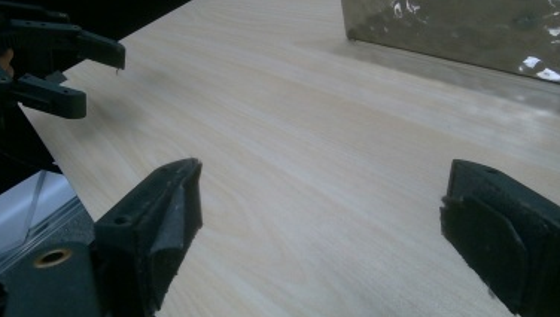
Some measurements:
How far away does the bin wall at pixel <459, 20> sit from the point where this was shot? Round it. Roughly 22cm
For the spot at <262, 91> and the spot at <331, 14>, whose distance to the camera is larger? The spot at <331, 14>
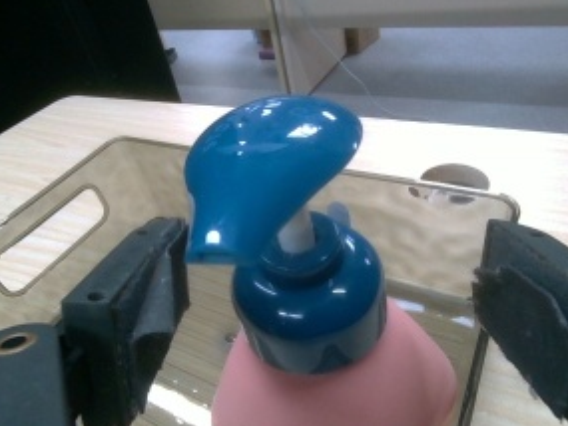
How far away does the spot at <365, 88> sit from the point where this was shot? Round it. Roughly 192cm
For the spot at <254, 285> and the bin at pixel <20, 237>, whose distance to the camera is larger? The bin at pixel <20, 237>
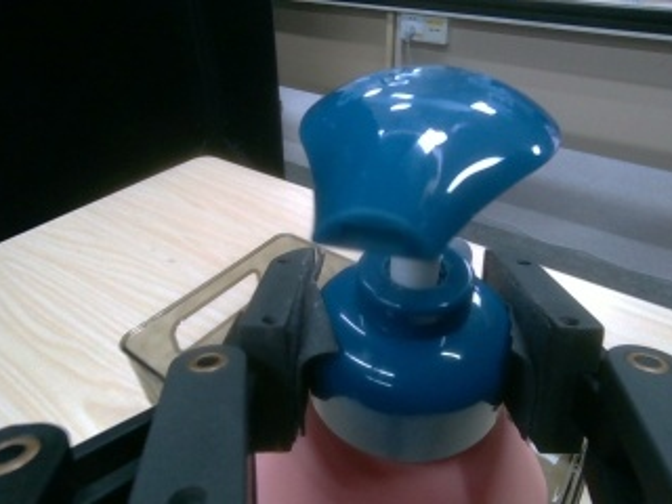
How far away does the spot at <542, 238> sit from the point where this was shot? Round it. Roughly 167cm
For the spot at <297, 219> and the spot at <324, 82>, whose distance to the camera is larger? The spot at <324, 82>
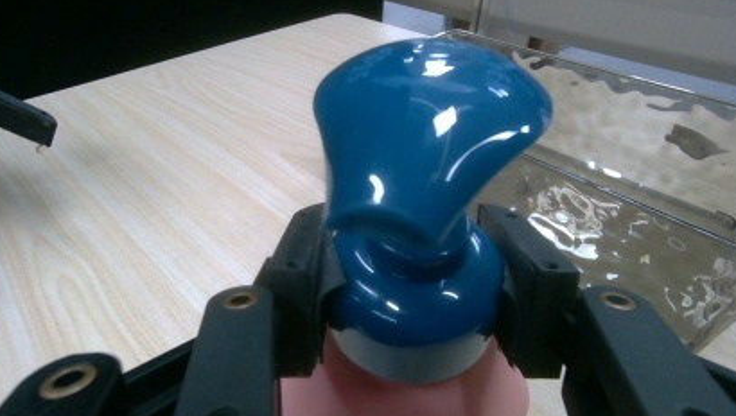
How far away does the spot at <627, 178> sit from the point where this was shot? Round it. Roughly 32cm
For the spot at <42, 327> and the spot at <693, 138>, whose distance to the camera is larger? The spot at <693, 138>
